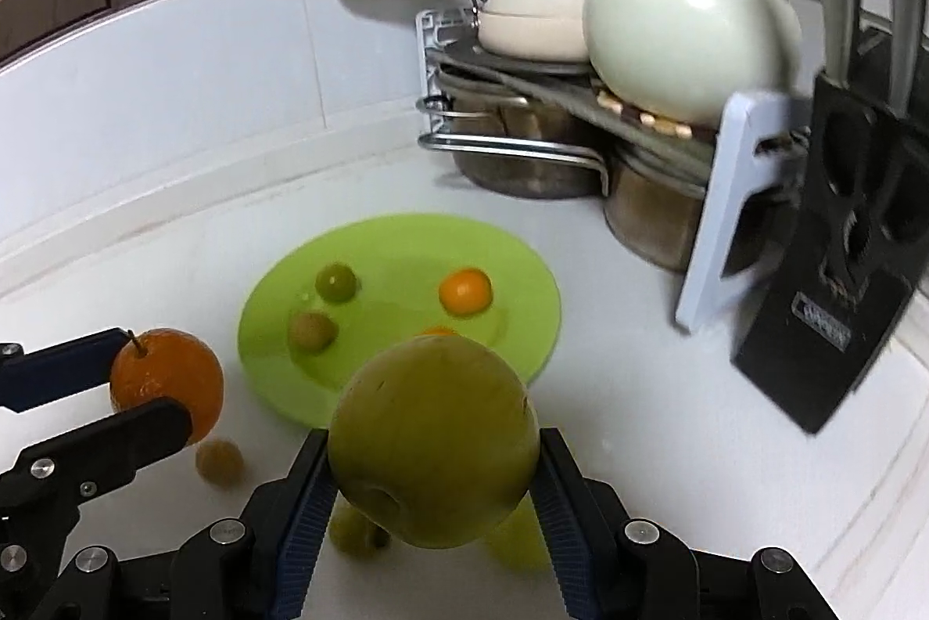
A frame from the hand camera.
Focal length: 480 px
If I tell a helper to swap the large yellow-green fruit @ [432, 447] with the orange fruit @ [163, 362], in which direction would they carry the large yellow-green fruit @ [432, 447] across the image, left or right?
left
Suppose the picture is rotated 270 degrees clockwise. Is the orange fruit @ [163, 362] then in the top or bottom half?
bottom
